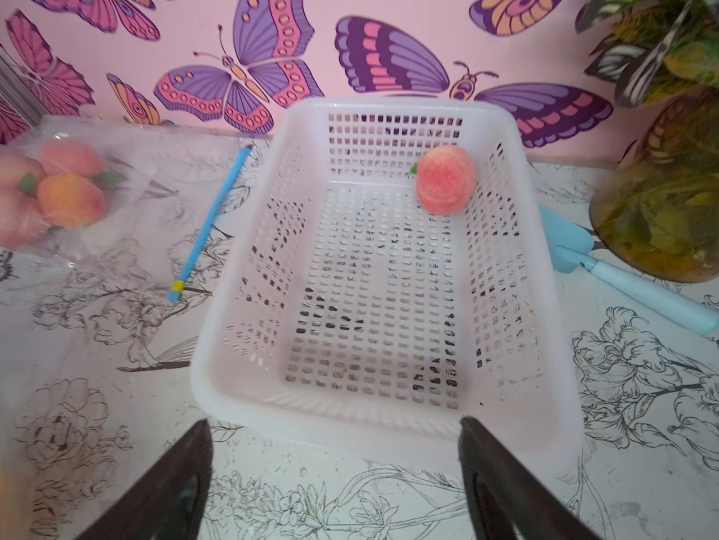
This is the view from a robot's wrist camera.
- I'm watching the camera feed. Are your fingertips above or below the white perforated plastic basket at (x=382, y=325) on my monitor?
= below
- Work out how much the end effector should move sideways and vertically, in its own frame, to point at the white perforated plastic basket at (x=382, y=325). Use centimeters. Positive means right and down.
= [5.0, 11.6]
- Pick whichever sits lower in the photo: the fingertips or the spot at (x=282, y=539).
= the spot at (x=282, y=539)
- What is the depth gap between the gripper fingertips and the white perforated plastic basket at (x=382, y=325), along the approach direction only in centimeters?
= 20.9
